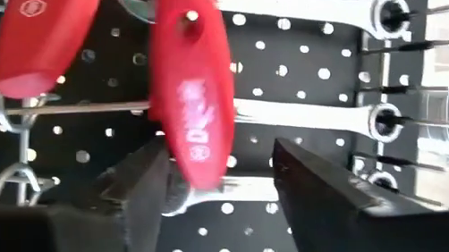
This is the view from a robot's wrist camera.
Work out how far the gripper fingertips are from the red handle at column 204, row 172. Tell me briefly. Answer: Measured from the fingertips, the red handle at column 204, row 172 is 0.4 inches away.
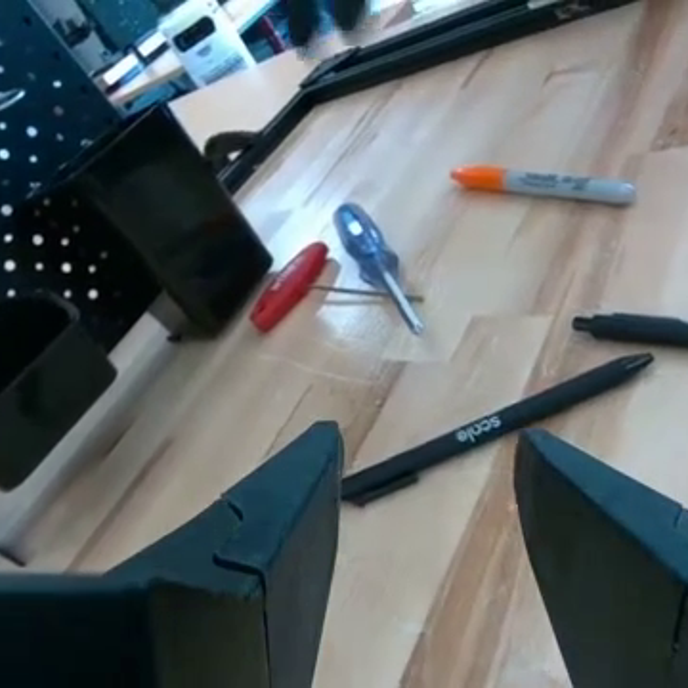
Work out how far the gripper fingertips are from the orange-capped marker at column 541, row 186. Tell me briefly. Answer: Measured from the fingertips, the orange-capped marker at column 541, row 186 is 11.3 inches away.
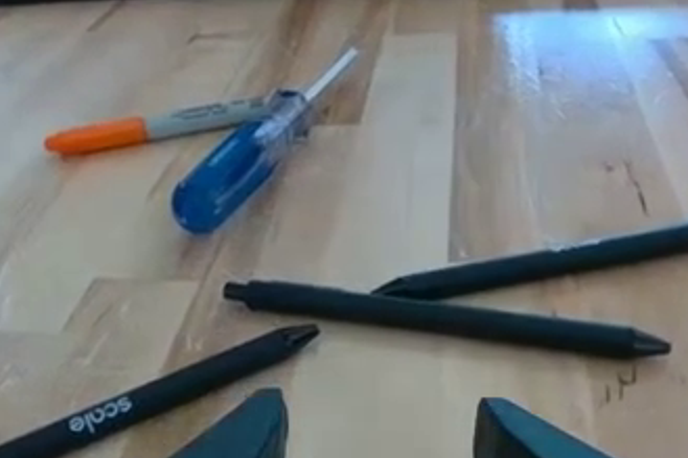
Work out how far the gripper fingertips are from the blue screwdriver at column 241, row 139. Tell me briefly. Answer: Measured from the fingertips, the blue screwdriver at column 241, row 139 is 8.4 inches away.
